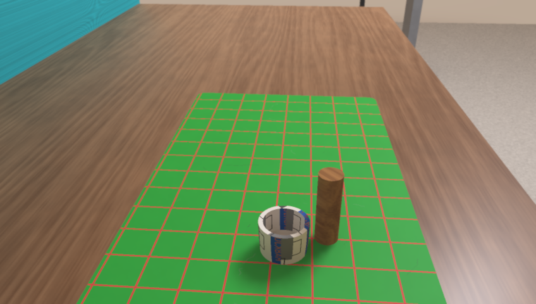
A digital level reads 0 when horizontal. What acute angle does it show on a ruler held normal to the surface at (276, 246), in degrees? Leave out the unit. 2
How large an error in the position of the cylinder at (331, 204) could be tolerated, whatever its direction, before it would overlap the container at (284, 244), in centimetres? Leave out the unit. 0.9
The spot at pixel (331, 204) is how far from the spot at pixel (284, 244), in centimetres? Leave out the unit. 5.5
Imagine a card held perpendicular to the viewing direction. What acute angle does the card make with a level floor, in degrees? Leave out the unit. 61
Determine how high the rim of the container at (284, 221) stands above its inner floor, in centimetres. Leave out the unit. 2.5
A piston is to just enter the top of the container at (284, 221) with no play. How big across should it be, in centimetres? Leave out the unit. 3.8
